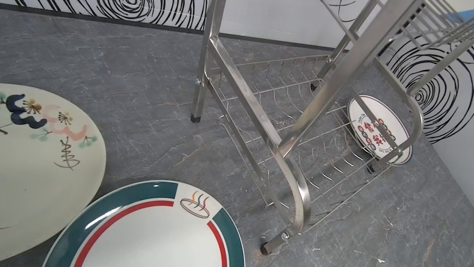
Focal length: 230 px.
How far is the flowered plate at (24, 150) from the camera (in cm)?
26.2
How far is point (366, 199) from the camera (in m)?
0.468
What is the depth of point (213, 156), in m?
0.371
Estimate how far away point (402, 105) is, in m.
0.720
